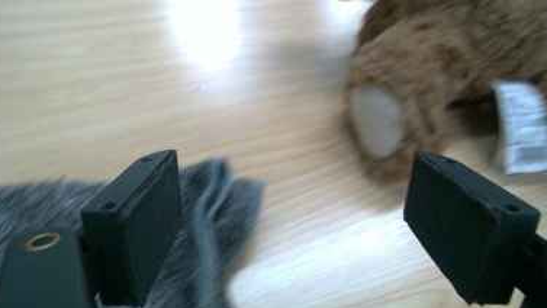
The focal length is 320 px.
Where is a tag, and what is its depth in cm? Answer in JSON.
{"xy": [525, 127], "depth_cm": 21.1}
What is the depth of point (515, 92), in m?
0.218
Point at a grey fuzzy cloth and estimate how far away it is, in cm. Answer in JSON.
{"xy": [214, 218], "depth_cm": 17.4}
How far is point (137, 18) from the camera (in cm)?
32.1
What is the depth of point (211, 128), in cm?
23.0
